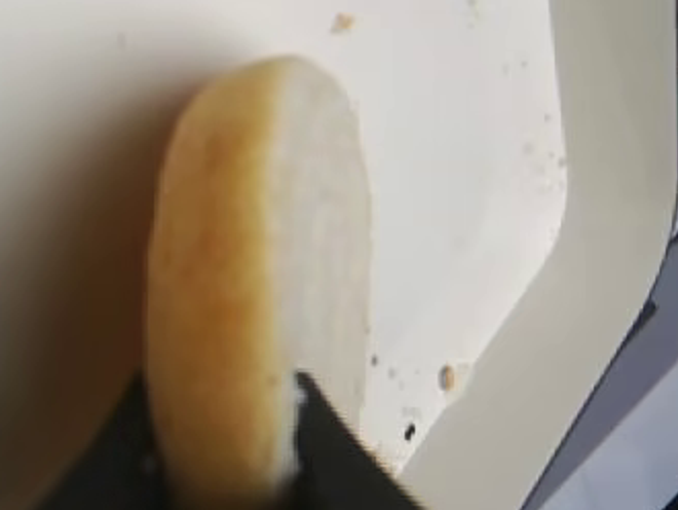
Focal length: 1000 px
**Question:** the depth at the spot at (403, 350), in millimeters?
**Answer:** 219 mm

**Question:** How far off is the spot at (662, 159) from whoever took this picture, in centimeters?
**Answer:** 25.0 cm

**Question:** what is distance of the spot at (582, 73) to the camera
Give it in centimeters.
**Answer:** 23.9 cm

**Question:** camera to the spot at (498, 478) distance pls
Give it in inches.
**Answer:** 9.3 in

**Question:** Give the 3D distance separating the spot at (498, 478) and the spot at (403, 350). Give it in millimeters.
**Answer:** 41 mm

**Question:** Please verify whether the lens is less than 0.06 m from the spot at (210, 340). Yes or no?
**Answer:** no

